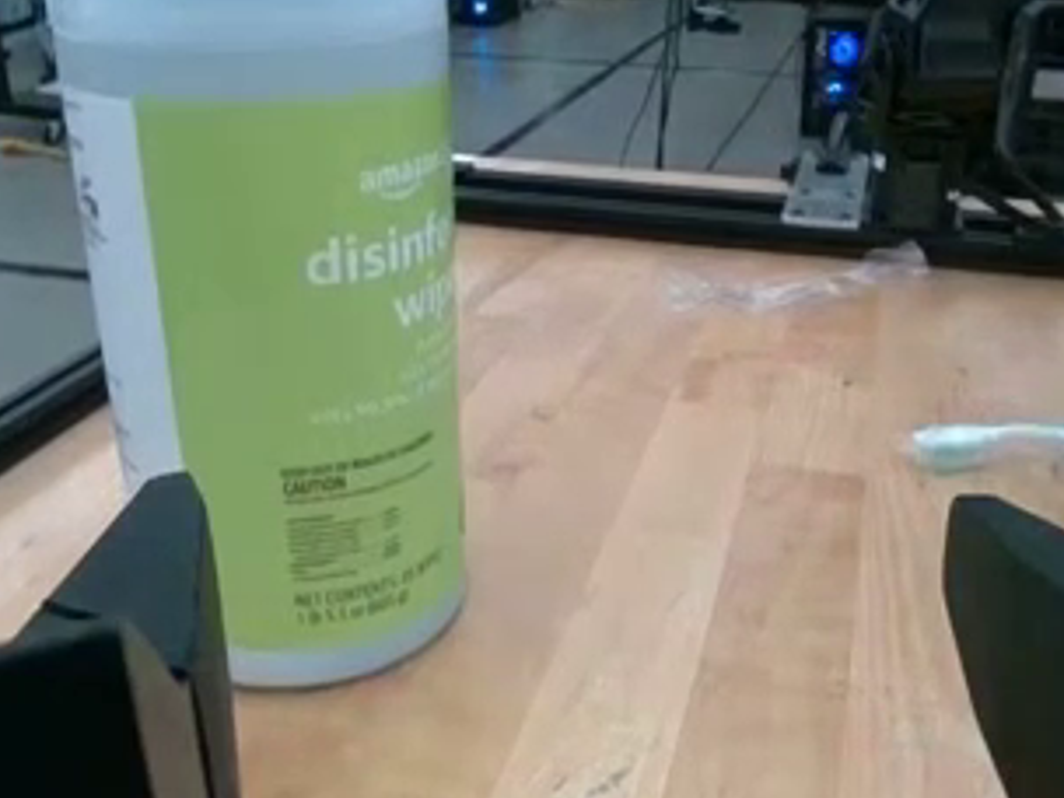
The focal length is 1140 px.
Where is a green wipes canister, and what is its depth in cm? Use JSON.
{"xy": [250, 50], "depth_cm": 27.1}
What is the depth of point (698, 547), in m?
0.427
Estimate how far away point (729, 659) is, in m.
0.367
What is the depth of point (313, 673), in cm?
34.7
